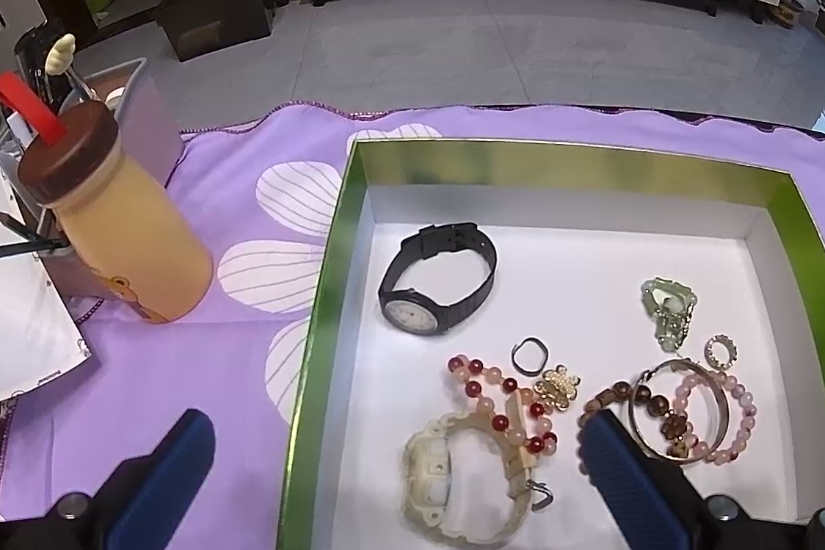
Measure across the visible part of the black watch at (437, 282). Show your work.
Physical span ≈ 7.4 cm
Edge pixels: (410, 333), (469, 223)
Span in the image = sqrt((469 - 410)^2 + (333 - 223)^2) = 125 px
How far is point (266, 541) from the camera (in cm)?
19.9
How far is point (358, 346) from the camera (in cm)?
25.0
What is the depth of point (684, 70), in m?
1.115
